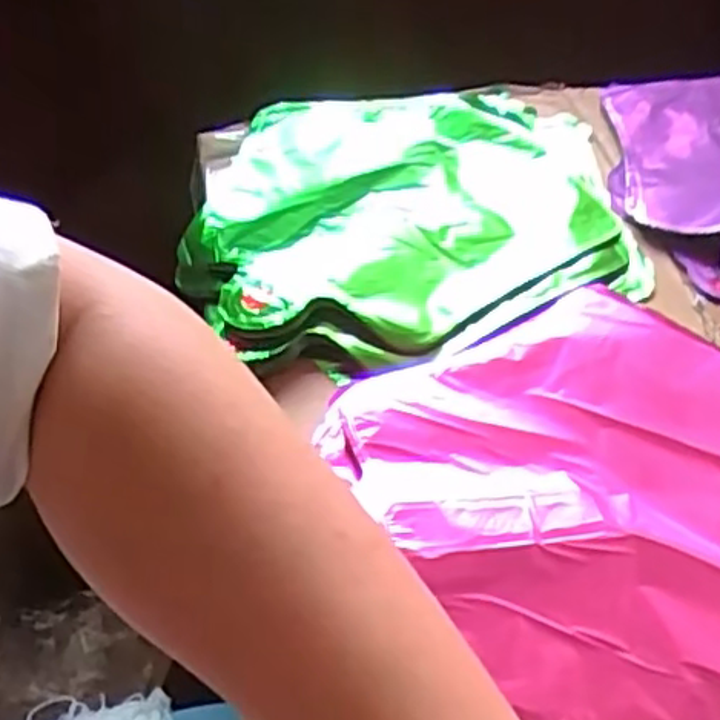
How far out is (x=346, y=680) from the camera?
0.229 meters

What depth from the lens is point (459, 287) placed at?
0.451 m

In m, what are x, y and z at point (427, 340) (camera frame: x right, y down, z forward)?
(0.034, -0.010, 0.428)

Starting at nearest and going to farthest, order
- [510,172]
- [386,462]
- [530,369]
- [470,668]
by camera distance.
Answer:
1. [470,668]
2. [386,462]
3. [530,369]
4. [510,172]

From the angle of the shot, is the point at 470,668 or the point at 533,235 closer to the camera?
the point at 470,668

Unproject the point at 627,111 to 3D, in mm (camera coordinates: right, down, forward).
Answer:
(195, -182, 622)

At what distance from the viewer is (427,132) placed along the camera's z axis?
22.76 inches

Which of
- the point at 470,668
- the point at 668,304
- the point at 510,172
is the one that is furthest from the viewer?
the point at 510,172

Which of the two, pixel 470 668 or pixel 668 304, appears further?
pixel 668 304

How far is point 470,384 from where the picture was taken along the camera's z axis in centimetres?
40.7

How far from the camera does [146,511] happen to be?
25.1 cm

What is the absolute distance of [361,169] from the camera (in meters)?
0.558

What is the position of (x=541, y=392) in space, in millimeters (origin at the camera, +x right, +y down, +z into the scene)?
(84, 15, 400)

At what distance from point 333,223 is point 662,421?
214 mm

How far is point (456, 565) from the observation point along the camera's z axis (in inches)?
12.95

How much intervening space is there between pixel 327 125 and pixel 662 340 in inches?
12.75

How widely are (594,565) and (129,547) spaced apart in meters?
0.176

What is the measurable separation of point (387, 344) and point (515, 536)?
0.128 meters

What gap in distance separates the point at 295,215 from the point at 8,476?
273 millimetres

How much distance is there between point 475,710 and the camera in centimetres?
23.2

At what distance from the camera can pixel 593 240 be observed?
48.5cm

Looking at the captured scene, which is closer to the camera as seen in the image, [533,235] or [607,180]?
[533,235]

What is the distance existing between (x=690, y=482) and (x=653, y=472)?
0.051 feet
